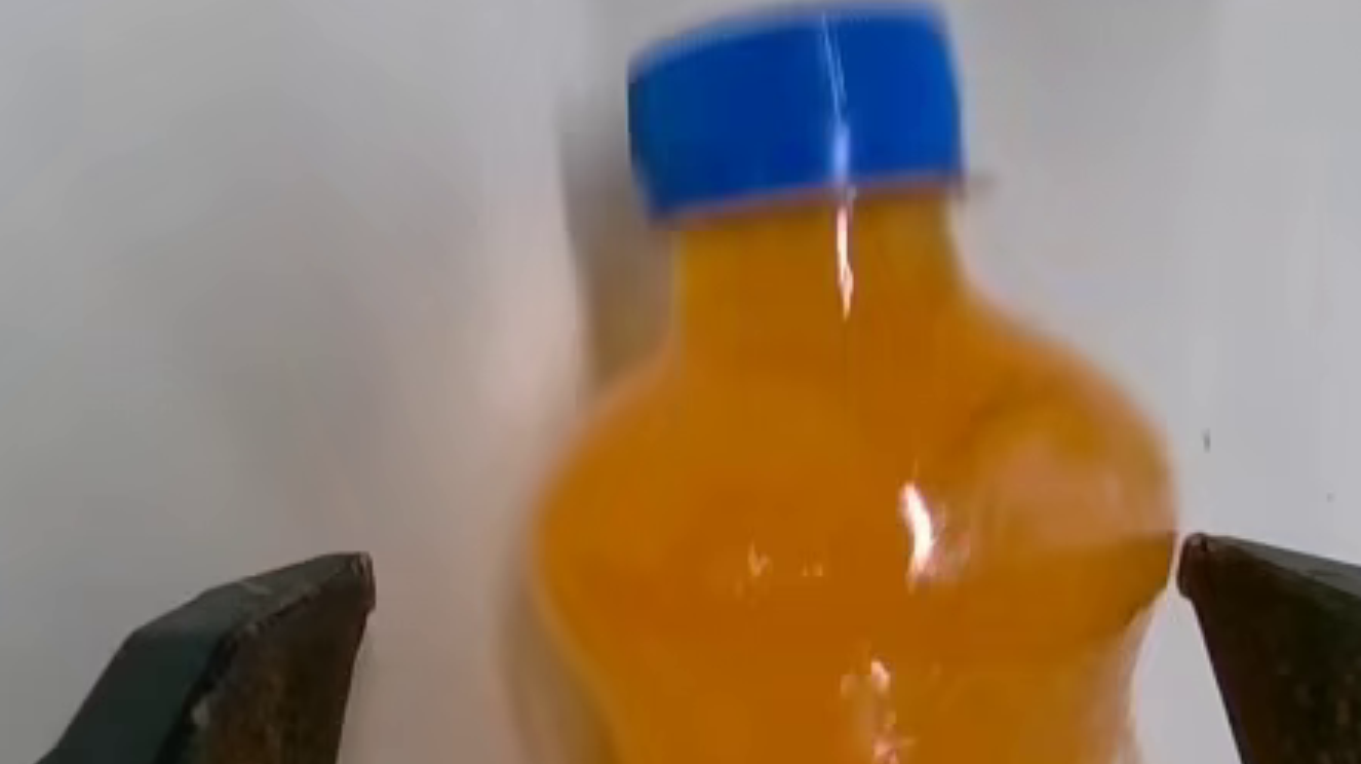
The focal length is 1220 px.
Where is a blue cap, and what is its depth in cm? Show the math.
Pixel: (829, 93)
Edge pixels: (628, 123), (952, 83)
Span in pixels = sqrt((952 - 628)^2 + (123 - 83)^2) = 326 px
True span: about 2.8 cm
Distance = focal length * true span / span in pixels = 1220 * 2.8 / 326 = 10.5 cm
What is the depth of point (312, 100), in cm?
11.1
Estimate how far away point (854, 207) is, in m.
0.100
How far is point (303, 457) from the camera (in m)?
0.111
